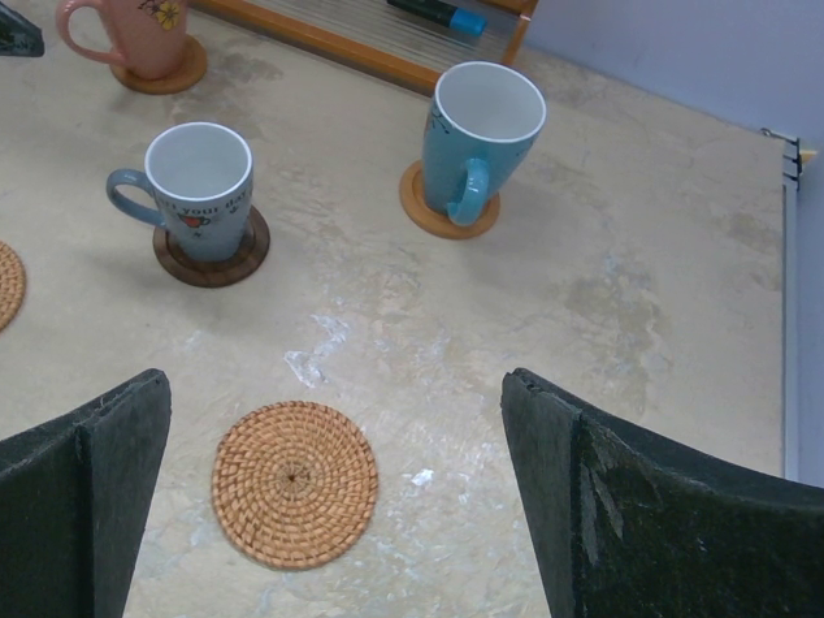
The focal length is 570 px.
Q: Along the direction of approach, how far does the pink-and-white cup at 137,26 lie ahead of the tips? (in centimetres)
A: About 39.4 cm
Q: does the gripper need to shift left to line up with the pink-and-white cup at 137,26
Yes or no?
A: Yes
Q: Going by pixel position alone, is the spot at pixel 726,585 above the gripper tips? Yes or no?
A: No
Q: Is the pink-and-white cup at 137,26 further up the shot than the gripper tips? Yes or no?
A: Yes
